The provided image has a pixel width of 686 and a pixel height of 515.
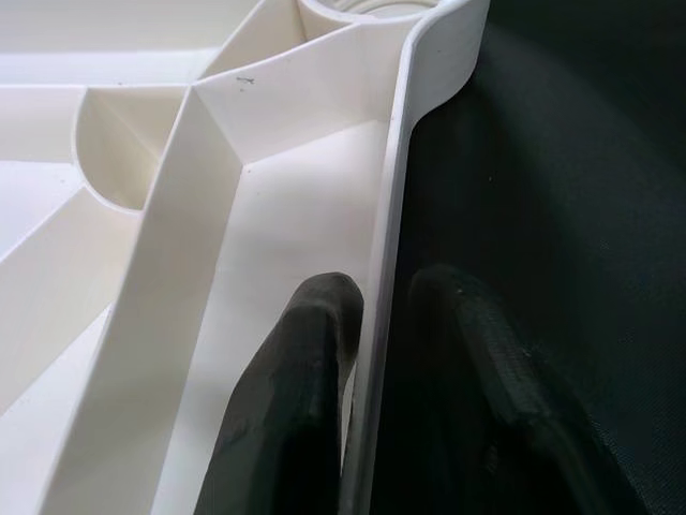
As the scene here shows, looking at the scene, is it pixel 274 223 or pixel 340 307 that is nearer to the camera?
pixel 340 307

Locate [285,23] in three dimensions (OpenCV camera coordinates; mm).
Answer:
(-20, -80, 144)

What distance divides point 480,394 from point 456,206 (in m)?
0.085

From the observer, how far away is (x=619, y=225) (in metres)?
0.124

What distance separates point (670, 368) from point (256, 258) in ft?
0.389

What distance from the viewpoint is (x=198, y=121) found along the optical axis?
141 mm

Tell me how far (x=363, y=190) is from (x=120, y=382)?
9.2 centimetres

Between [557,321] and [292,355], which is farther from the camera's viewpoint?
[557,321]

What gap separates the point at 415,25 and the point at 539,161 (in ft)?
0.188

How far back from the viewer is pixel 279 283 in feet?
0.460

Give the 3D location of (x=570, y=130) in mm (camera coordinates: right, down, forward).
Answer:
(73, -43, 141)

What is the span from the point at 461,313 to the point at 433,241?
6.3 centimetres

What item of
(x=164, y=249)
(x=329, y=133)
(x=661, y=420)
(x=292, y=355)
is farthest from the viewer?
(x=329, y=133)

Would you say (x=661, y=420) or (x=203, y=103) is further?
(x=203, y=103)

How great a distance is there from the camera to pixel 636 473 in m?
0.095

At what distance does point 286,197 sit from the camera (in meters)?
0.155

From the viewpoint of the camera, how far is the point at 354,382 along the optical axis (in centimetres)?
8.1

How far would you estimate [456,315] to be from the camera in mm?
74

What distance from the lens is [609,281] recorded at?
0.384 ft

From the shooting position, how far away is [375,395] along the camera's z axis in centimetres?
8.7

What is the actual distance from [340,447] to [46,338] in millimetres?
112

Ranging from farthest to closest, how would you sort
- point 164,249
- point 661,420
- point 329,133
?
point 329,133 > point 164,249 > point 661,420

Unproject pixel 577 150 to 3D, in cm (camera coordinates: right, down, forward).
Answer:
(7.3, -3.6, 13.8)
